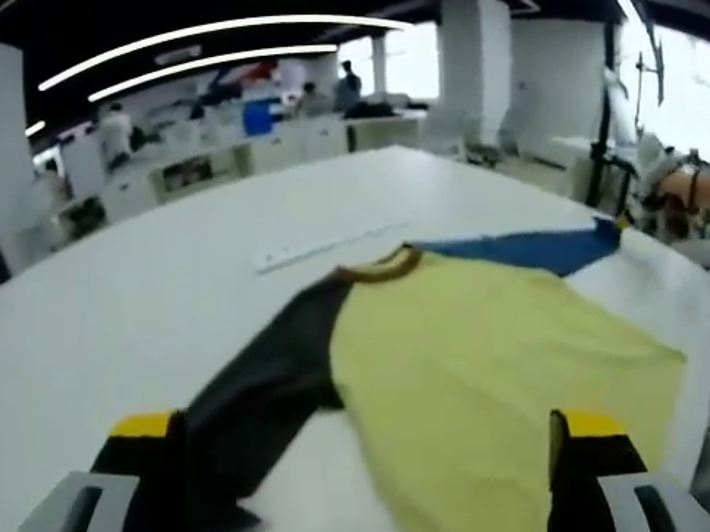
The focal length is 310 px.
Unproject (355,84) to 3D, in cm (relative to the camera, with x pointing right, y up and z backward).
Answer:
(-1.0, 287.3, -433.4)

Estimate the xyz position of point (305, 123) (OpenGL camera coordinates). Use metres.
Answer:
(-0.384, 1.101, -2.221)

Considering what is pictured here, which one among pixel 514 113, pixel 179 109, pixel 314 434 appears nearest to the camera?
pixel 314 434

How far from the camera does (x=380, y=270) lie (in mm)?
400

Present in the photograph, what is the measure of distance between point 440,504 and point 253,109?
250.2 centimetres

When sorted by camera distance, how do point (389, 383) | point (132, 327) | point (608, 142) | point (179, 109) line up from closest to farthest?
point (389, 383), point (132, 327), point (608, 142), point (179, 109)

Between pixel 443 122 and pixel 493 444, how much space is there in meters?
2.626

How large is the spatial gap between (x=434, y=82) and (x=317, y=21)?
2.321 meters

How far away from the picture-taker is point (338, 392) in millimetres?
252

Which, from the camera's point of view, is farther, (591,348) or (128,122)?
(128,122)

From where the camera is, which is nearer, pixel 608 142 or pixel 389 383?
pixel 389 383

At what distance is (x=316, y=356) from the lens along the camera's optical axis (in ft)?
0.941

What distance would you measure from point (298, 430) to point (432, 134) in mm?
2573

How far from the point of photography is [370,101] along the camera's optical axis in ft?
8.538

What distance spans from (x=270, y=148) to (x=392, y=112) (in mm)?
1198

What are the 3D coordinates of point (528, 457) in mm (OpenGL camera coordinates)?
(133, -146, -178)

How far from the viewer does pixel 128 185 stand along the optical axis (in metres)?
1.651

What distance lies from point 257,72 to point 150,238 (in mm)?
5905

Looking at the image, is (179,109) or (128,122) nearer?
(128,122)

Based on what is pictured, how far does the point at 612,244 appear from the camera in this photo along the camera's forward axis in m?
0.443

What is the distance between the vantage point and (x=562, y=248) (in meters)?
0.440

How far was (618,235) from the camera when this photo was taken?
436mm

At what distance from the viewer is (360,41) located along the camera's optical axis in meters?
5.121
